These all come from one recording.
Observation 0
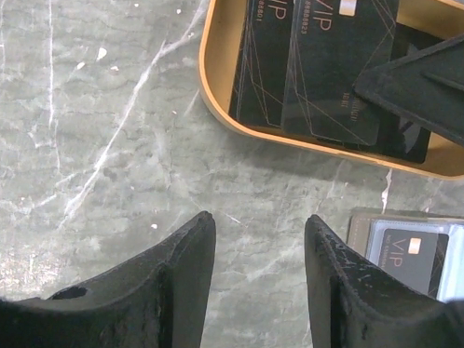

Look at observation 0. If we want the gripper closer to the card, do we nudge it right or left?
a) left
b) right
b) right

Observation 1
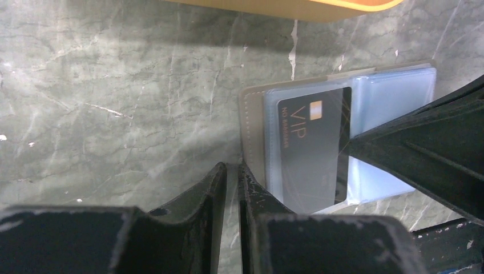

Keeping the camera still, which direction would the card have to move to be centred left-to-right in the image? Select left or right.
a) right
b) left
b) left

